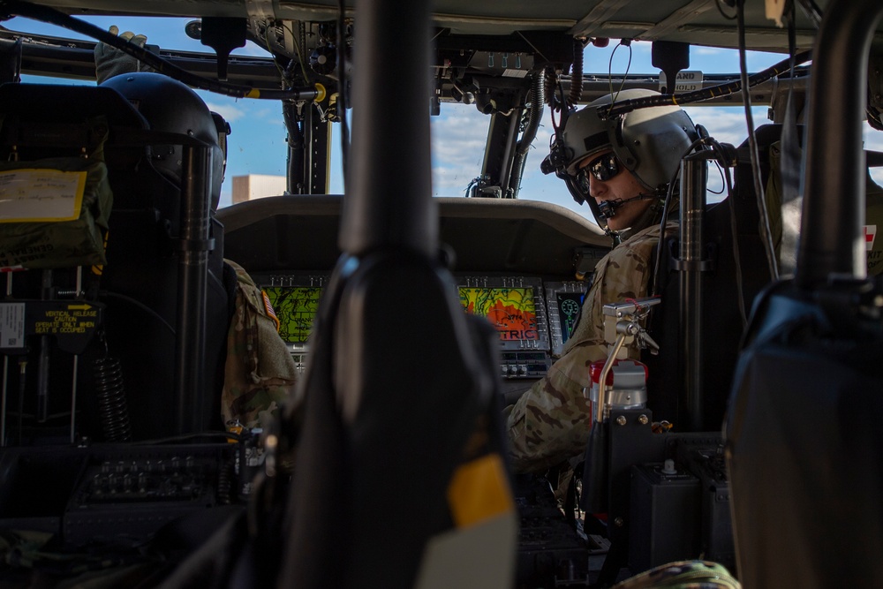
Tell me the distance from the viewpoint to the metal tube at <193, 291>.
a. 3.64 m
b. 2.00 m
b.
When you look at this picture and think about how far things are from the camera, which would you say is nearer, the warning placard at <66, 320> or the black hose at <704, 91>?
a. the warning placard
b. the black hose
a.
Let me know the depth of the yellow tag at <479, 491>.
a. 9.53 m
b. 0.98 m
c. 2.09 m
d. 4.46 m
b.
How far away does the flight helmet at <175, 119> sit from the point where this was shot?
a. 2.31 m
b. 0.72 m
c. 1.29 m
a.
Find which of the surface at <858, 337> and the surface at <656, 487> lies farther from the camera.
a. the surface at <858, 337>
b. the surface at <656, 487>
b.
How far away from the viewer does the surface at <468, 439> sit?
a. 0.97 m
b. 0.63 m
a.
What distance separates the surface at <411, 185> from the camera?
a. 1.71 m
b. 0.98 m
b.
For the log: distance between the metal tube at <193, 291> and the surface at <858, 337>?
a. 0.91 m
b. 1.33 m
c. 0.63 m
b.
